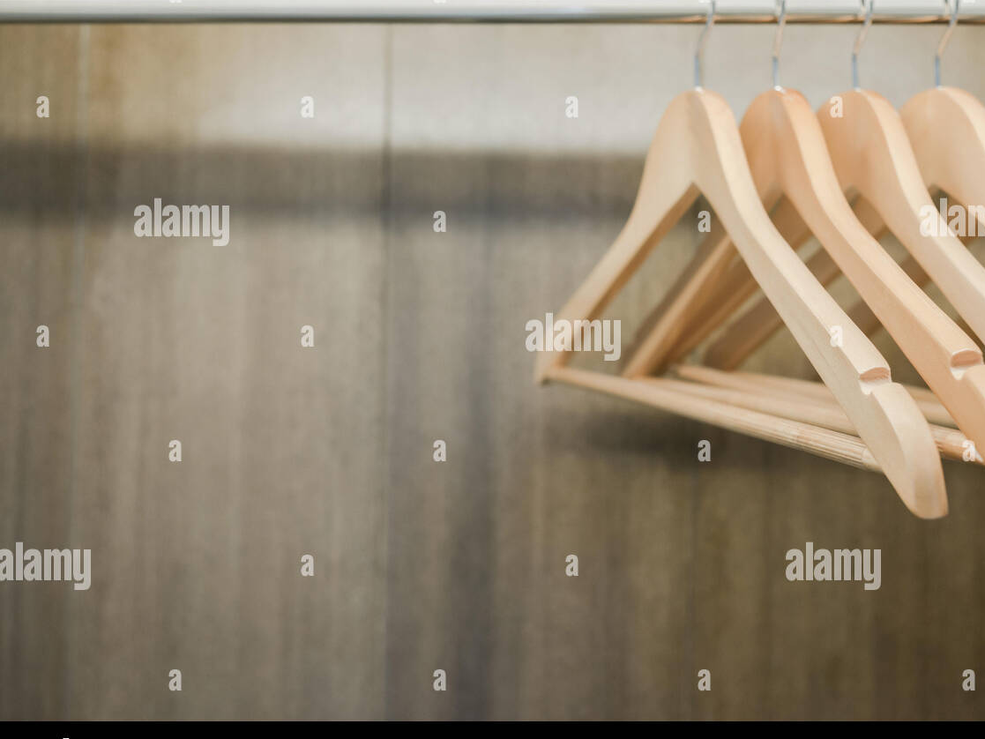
Input: Depth reading at the wooden hanger at [778, 270] in cm? Just the number.
Output: 49.6
Input: what depth is the point at [903, 423] at
In cm, please. Just the number.
Output: 42.0
Input: What's the camera depth reading for the point at [81, 0] in cm? Just the number.
Output: 58.2
Input: Tell me how far into the scene the point at [848, 153] sits, measured from the camera. In cm, please. Just the number.
Output: 57.6
Input: Distance of the point at [974, 416] from the lens in cm? Just the number.
Output: 43.1
Input: Measure the straight-line distance from the point at [903, 423] to the wooden hanger at [778, 270]. In cm, please. Just the number.
Output: 11.3
Input: Kindly provide the distance between the point at [81, 0] and the point at [848, 153]. In cm, please. Just the number.
Output: 47.1
